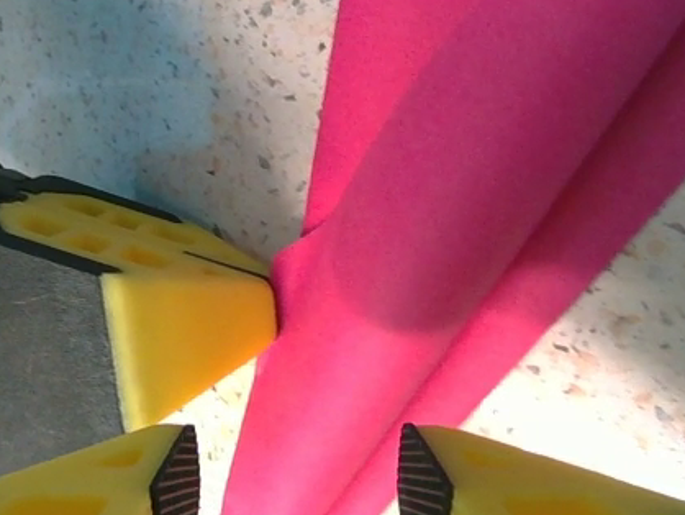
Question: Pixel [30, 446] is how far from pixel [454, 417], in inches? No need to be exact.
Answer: 3 inches

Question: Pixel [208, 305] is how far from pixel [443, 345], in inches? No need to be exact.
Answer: 2 inches

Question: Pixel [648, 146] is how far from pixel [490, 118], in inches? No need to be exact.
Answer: 1 inch

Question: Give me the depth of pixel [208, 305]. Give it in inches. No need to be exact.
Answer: 5 inches

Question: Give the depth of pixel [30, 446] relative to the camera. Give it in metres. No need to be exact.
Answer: 0.13 metres

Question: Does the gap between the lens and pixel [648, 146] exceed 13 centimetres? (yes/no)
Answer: no

